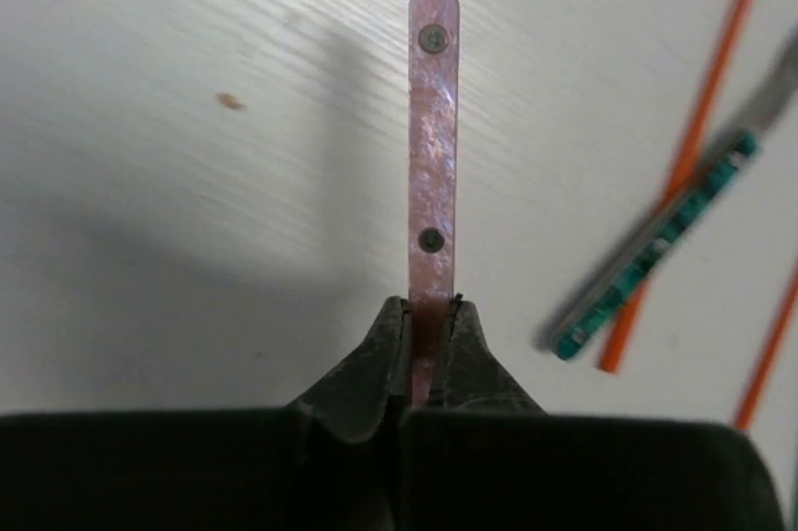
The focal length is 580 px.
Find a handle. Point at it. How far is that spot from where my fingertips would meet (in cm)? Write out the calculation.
Where the fingertips would meet: pixel (435, 312), depth: about 14.9 cm
Handle: pixel (665, 228), depth: about 21.6 cm
Forward = object depth - fingertip depth = 21.6 - 14.9 = 6.7 cm
Right of the fingertips: about 8.5 cm
Down from the fingertips: about -2.4 cm
Total distance = sqrt(forward^2 + right^2 + down^2) = sqrt(6.7^2 + 8.5^2 + (-2.4)^2) = 11.1 cm
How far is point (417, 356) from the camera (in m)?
0.13
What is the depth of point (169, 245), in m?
0.17
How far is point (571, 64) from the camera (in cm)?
19.9
